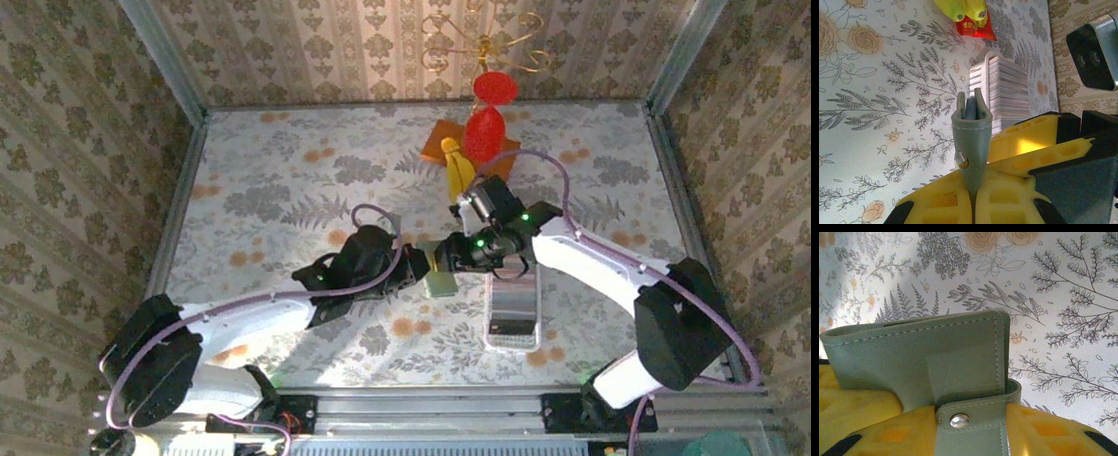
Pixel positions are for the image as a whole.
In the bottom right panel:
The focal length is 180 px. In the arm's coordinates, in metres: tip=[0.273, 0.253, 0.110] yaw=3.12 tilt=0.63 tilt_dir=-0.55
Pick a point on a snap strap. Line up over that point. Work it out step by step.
Snap strap: at (959, 420)
Going straight down, the gripper lands at: (972, 413)
Error right in the image ≈ -0.002 m
Error up in the image ≈ 0.000 m
Image right, in the arm's axes = (cos(yaw), sin(yaw)) = (cos(3.12), sin(3.12)) = (-1.000, 0.022)
Image up, in the arm's axes = (-sin(yaw), cos(yaw)) = (-0.022, -1.000)
Move = error right * image right + error up * image up = -0.002 * (-1.000, 0.022) + 0.000 * (-0.022, -1.000) = (0.002, 0.000) m
Target = tip + move = (0.273, 0.253) + (0.002, 0.000) = (0.275, 0.253) m
Length of the move = sqrt(0.002^2 + 0.000^2) = 0.002 m
Lined up before the move (within 0.02 m)? 0.002 < 0.02, so yes
